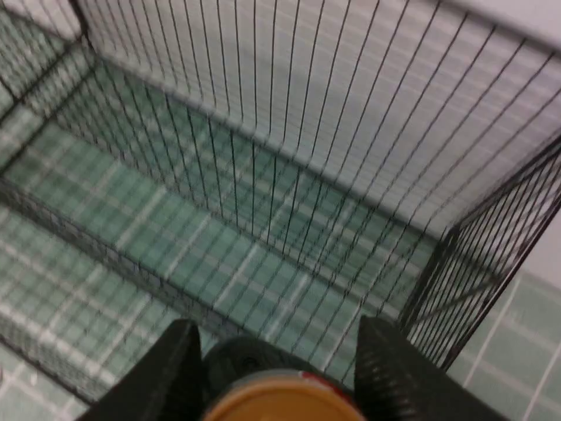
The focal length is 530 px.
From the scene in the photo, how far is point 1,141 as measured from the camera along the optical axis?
474 mm

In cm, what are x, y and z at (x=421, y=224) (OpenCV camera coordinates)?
(11.5, 1.1, 44.1)

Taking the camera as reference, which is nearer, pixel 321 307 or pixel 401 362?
pixel 401 362

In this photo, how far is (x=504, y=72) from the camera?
0.877 ft

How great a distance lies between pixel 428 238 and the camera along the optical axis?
1.466 feet

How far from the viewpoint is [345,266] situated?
1.431ft

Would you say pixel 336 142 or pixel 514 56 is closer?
pixel 514 56

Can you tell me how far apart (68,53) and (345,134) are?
293 mm

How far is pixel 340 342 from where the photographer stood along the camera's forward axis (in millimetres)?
412

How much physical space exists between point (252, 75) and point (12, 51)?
0.886 feet

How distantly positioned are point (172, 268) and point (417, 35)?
0.839 feet

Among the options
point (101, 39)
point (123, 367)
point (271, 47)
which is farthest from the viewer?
point (101, 39)

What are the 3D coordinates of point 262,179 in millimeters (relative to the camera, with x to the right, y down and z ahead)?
(-16, -27, 464)

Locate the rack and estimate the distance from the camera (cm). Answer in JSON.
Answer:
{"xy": [255, 117], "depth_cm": 45.3}

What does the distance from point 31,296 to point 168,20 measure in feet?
0.790

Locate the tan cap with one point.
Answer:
[284, 400]

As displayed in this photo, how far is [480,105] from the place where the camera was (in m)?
0.296

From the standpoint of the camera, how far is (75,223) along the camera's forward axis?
44.0 centimetres

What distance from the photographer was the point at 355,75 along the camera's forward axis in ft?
1.100
